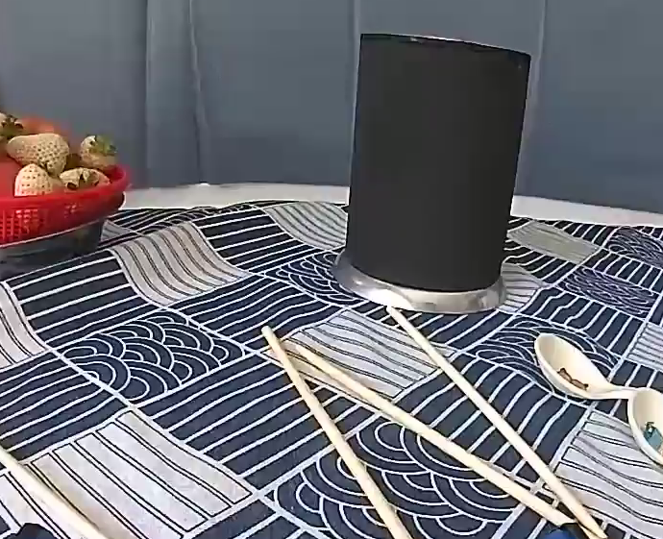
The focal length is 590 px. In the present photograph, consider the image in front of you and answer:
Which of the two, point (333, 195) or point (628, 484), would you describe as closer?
point (628, 484)

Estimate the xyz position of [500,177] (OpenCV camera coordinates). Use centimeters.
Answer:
(10.2, -5.8, 34.7)

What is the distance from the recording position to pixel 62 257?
348 mm

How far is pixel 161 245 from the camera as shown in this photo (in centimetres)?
38.6

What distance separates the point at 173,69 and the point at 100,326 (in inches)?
13.40

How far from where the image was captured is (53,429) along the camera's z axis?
220 millimetres

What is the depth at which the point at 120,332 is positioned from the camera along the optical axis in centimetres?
30.3

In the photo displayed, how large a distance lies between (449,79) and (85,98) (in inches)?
15.78

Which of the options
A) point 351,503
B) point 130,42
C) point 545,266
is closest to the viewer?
point 351,503

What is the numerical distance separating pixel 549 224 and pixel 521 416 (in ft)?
1.20

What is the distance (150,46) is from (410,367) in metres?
0.43

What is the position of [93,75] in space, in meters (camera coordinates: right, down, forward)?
(-0.236, -0.205, 0.548)

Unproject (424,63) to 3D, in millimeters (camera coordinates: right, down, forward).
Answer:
(52, -116, 315)

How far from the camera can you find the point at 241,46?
555mm

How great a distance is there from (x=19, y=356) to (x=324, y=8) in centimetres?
43.9

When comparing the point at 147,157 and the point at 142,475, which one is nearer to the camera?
the point at 142,475

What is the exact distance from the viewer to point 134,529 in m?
0.17

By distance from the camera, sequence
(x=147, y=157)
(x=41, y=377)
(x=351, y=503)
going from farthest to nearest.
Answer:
(x=147, y=157)
(x=41, y=377)
(x=351, y=503)

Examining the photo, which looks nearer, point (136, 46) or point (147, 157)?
point (136, 46)

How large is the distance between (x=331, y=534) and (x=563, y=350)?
17.3cm

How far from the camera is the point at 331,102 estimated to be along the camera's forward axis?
587mm

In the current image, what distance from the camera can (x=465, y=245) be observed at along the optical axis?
35.1cm

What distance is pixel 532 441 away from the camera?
23.8cm
